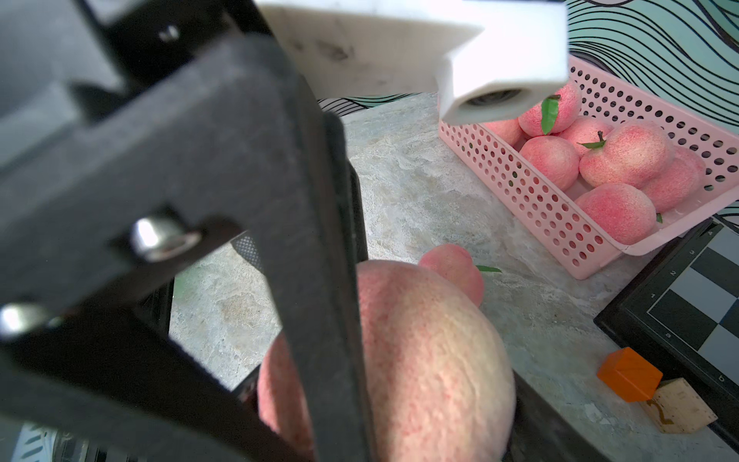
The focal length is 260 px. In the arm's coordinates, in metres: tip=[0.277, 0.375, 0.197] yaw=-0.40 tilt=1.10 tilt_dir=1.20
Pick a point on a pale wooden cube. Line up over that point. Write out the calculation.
Pale wooden cube: at (680, 407)
Spot straight below the gripper: (377, 376)
Error right in the image ≈ 0.242 m
Error up in the image ≈ 0.001 m
Image right, in the arm's axes = (cos(yaw), sin(yaw)) = (cos(-0.40), sin(-0.40)) = (0.921, -0.389)
Image up, in the arm's axes = (-sin(yaw), cos(yaw)) = (0.389, 0.921)
Move = error right × image right + error up × image up = 0.242 × (0.921, -0.389) + 0.001 × (0.389, 0.921) = (0.223, -0.093) m
Target = tip + move = (0.277, 0.375) + (0.223, -0.093) = (0.500, 0.282) m
Distance to move = √(0.223² + (-0.093)²) = 0.242 m
Lined up before the move (within 0.02 m)? 0.242 ≥ 0.02, so no
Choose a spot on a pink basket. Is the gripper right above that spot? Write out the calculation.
Pink basket: at (539, 201)
Spot straight below the gripper: (377, 376)
Error right in the image ≈ 0.188 m
Error up in the image ≈ 0.199 m
Image right, in the arm's axes = (cos(yaw), sin(yaw)) = (cos(-0.40), sin(-0.40)) = (0.921, -0.389)
Image up, in the arm's axes = (-sin(yaw), cos(yaw)) = (0.389, 0.921)
Move = error right × image right + error up × image up = 0.188 × (0.921, -0.389) + 0.199 × (0.389, 0.921) = (0.251, 0.110) m
Target = tip + move = (0.277, 0.375) + (0.251, 0.110) = (0.528, 0.485) m
Distance to move = √(0.251² + 0.110²) = 0.274 m
Lined up (within 0.02 m)? 0.274 ≥ 0.02, so no
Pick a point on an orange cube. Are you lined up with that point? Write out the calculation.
Orange cube: at (630, 374)
Spot straight below the gripper: (377, 376)
Error right in the image ≈ 0.215 m
Error up in the image ≈ 0.025 m
Image right, in the arm's axes = (cos(yaw), sin(yaw)) = (cos(-0.40), sin(-0.40)) = (0.921, -0.389)
Image up, in the arm's axes = (-sin(yaw), cos(yaw)) = (0.389, 0.921)
Move = error right × image right + error up × image up = 0.215 × (0.921, -0.389) + 0.025 × (0.389, 0.921) = (0.208, -0.061) m
Target = tip + move = (0.277, 0.375) + (0.208, -0.061) = (0.485, 0.314) m
Distance to move = √(0.208² + (-0.061)²) = 0.217 m
Lined up (within 0.02 m)? 0.217 ≥ 0.02, so no
